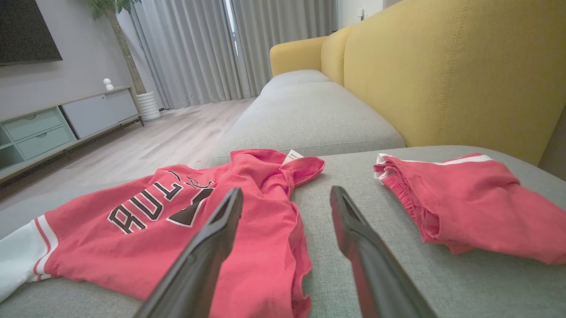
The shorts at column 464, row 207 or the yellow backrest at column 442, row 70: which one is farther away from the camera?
the yellow backrest

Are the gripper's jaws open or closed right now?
They are open.

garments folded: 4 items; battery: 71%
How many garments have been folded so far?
4 items

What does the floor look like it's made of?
The floor appears to be made of wood or wood-look planks.

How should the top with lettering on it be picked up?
Pinch a fold of the cloth and lift slowly.

